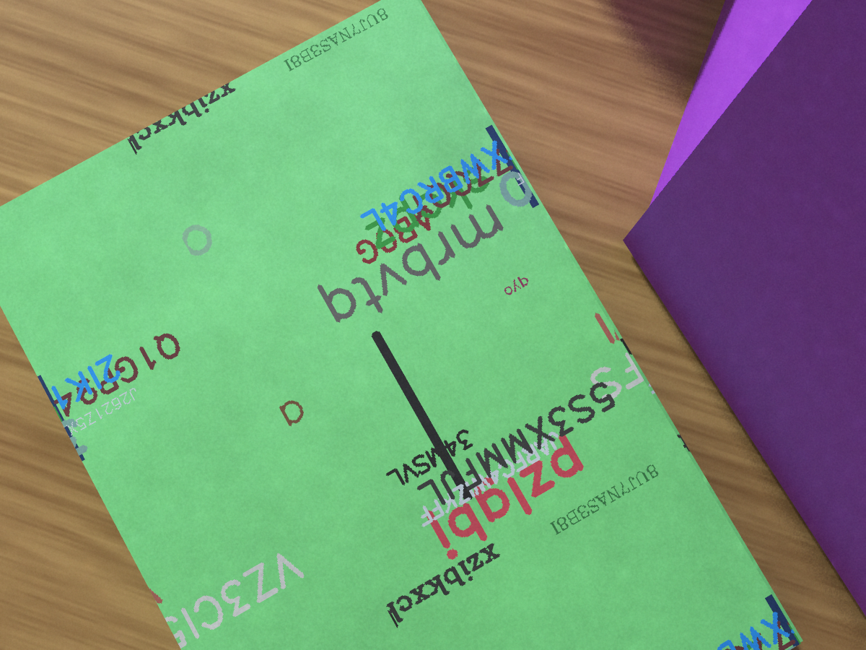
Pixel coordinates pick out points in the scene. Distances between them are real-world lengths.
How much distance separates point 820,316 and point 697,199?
39mm

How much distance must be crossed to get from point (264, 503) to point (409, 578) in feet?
0.135

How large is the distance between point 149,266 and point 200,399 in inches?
1.46

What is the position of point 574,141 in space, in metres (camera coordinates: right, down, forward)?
(0.039, -0.050, 0.317)

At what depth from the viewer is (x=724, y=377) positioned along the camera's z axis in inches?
11.58

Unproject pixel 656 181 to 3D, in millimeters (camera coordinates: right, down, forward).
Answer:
(61, -39, 316)

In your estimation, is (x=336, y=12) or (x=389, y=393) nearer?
(x=389, y=393)

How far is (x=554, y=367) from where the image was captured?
29.7 centimetres

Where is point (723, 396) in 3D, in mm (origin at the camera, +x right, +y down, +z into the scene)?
(77, 19, 308)

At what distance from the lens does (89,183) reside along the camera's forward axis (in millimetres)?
304

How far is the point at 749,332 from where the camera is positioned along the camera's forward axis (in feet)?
0.843

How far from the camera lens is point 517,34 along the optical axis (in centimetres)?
32.1

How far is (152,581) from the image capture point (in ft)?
0.952

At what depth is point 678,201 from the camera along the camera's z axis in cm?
25.2

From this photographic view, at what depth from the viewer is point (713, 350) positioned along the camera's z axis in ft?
0.952

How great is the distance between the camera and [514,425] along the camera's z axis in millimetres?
296

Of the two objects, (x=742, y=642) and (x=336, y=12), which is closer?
(x=742, y=642)

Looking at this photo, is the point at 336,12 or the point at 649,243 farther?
the point at 336,12

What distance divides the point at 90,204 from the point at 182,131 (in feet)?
0.100

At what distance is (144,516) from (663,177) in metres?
0.160

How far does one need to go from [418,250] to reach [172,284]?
6.4 centimetres
